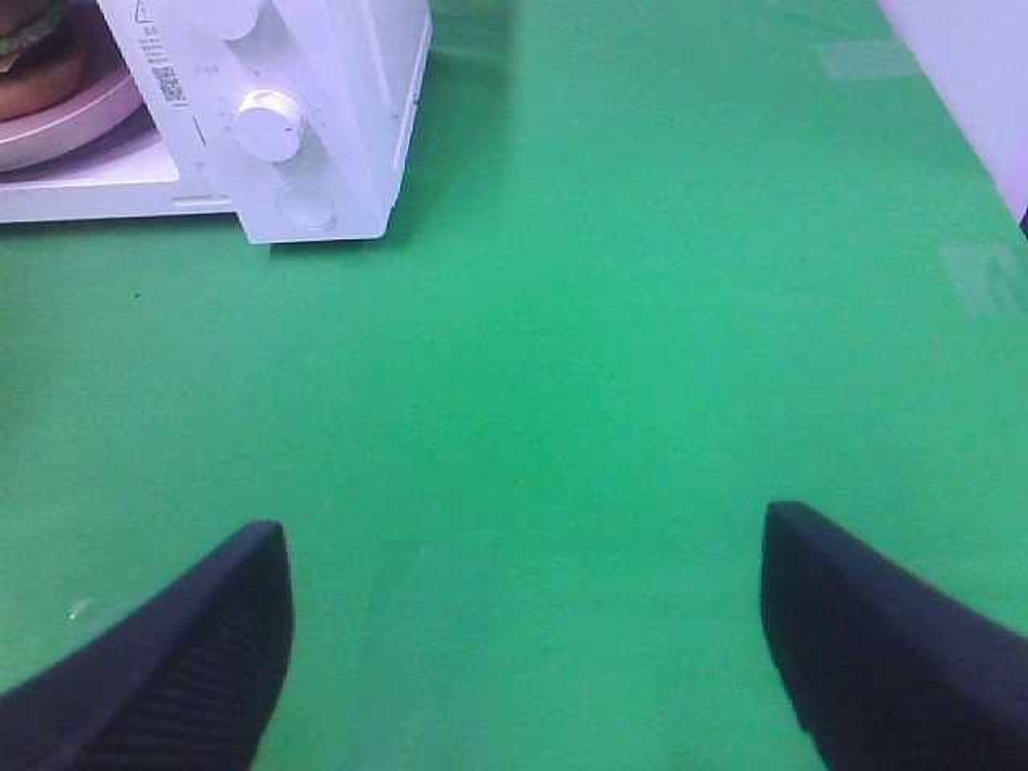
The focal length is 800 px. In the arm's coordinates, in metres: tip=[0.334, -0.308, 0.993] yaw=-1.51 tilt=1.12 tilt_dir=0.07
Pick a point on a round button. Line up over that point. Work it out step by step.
Round button: at (269, 119)
Spot straight below the gripper: below the image
Error right in the image ≈ -0.133 m
Error up in the image ≈ 0.346 m
Image right, in the arm's axes = (cos(yaw), sin(yaw)) = (cos(-1.51), sin(-1.51)) = (0.061, -0.998)
Image up, in the arm's axes = (-sin(yaw), cos(yaw)) = (0.998, 0.061)
Move = error right × image right + error up × image up = -0.133 × (0.061, -0.998) + 0.346 × (0.998, 0.061) = (0.337, 0.154) m
New position = tip + move = (0.334, -0.308) + (0.337, 0.154) = (0.671, -0.154) m
Distance to move = √(0.337² + 0.154²) = 0.371 m
Lined up already (within 0.02 m)? 0.371 ≥ 0.02, so no
